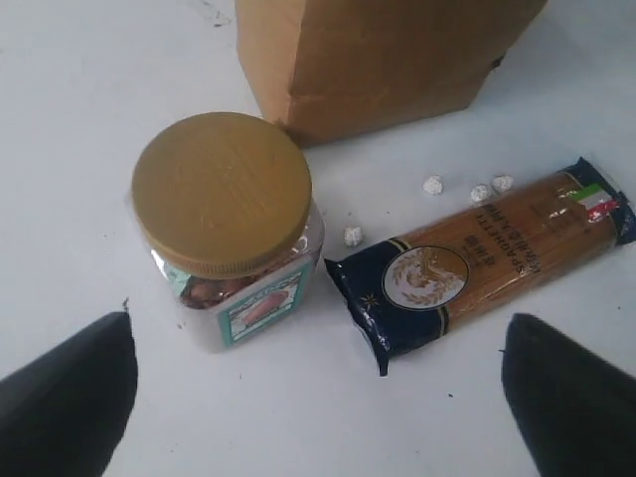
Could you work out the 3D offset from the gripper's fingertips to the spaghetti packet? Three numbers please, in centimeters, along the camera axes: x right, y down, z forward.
13.1, 0.6, 28.4
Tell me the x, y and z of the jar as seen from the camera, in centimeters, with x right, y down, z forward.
-4.7, 0.4, 24.9
